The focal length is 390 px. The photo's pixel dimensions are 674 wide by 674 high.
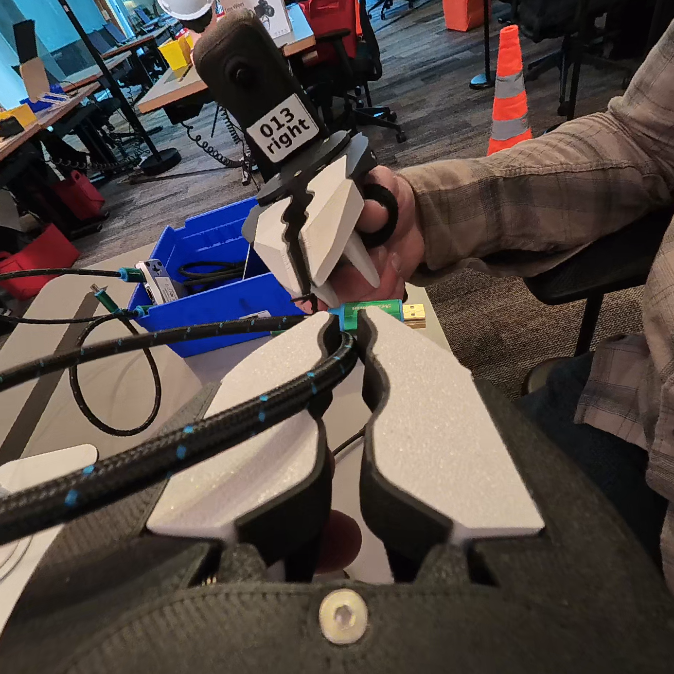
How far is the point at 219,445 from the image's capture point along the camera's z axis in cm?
7.3

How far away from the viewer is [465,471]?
0.232ft

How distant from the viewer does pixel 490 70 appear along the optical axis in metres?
2.862

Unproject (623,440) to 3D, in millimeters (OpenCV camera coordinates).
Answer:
(245, 89, 327)

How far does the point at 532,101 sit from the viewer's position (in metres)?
2.359

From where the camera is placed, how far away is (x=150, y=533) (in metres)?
0.063

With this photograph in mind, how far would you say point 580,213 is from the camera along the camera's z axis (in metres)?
0.316

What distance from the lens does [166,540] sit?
6.2cm

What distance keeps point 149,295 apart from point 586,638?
0.559 m

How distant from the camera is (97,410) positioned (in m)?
0.537

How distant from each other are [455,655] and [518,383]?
1.212 metres

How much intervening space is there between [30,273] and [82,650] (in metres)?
0.977

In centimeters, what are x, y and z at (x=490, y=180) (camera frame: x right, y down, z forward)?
(12.1, -12.2, 30.8)

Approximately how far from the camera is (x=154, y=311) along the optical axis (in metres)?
0.477

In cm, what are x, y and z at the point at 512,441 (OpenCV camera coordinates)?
(3.5, 2.1, 7.7)
